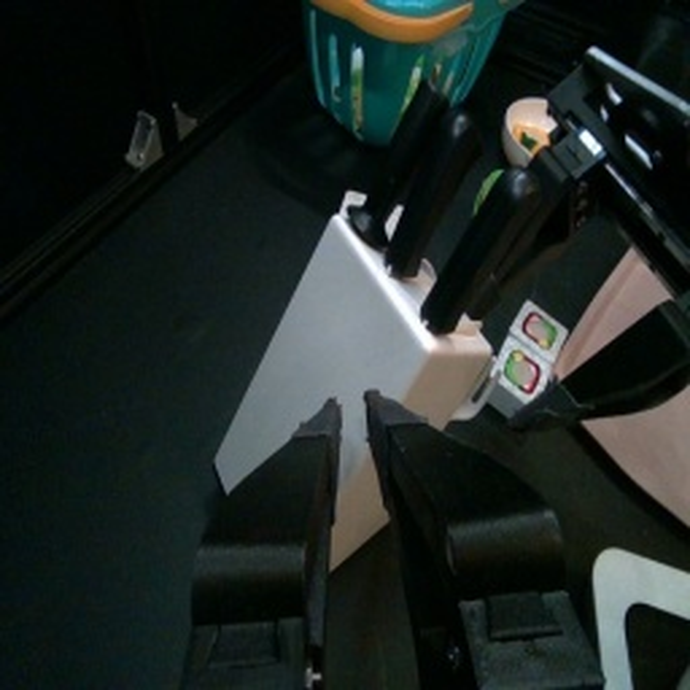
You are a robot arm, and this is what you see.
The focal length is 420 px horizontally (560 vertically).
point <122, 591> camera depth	224 mm.
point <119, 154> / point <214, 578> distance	363 mm.
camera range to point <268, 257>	354 mm.
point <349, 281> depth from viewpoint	186 mm.
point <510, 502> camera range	77 mm.
